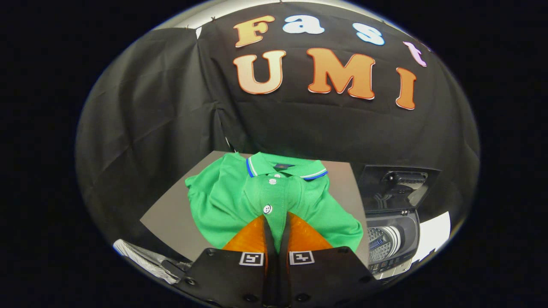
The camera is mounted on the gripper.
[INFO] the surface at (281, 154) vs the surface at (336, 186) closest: The surface at (336, 186)
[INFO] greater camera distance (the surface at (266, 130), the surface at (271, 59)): The surface at (266, 130)
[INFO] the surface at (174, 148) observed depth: 587 millimeters
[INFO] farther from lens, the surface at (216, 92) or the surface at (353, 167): The surface at (353, 167)
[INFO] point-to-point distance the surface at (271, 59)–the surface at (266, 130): 521 millimeters
